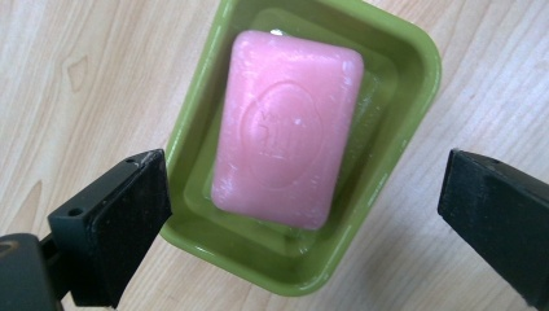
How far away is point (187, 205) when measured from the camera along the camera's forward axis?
0.471ft

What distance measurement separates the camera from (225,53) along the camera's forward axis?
0.12 m

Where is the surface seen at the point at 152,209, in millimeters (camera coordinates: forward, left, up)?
(82, 36, -16)

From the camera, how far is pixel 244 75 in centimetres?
10.8

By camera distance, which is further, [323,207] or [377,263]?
[377,263]

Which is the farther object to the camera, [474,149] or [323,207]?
[474,149]

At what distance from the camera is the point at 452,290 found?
0.16 meters

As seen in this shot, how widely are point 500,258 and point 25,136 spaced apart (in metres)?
0.23

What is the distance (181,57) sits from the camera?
149mm

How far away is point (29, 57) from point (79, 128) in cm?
4.7

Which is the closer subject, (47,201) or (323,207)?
(323,207)

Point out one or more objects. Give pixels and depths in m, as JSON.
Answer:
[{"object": "green soap dish", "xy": [414, 83], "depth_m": 0.112}]

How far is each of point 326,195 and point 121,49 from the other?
5.24 inches

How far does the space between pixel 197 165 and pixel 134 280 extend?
9.8 centimetres

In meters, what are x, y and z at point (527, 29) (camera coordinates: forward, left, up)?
(0.129, -0.117, 0.058)

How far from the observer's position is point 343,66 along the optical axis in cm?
10.4

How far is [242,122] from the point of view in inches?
4.33

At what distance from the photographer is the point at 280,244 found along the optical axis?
15.1 cm
